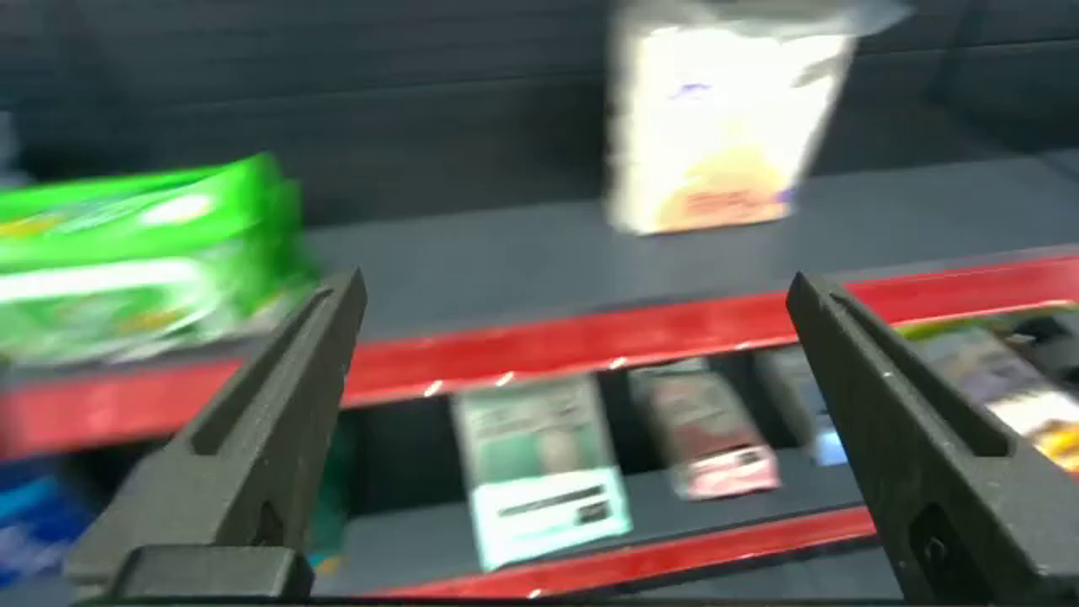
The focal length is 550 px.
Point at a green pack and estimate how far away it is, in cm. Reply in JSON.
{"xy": [145, 253], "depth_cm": 29.9}
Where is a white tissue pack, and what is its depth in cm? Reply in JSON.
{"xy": [725, 110], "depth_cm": 37.8}
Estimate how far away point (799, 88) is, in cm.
37.5
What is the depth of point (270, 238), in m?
0.324
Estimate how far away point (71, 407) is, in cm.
36.0
